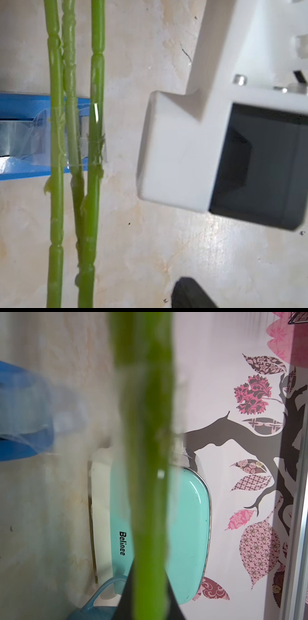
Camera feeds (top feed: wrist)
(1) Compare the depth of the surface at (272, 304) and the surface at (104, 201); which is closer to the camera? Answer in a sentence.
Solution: The surface at (104, 201) is nearer.
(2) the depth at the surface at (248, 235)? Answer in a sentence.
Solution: The camera is 30.0 centimeters from the surface at (248, 235).
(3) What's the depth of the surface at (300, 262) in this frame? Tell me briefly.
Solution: 31.7 centimeters or so.
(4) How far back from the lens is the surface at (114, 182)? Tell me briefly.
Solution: 26.1 centimeters or so.
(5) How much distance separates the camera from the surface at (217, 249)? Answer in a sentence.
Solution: I'd say 29.3 centimeters.
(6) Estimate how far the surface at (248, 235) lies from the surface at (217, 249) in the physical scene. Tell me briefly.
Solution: Roughly 2.8 centimeters.
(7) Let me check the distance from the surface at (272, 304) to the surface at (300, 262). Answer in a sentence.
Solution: It comes to 4.0 centimeters.
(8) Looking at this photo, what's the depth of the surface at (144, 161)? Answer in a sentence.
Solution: The camera is 9.7 centimeters from the surface at (144, 161).
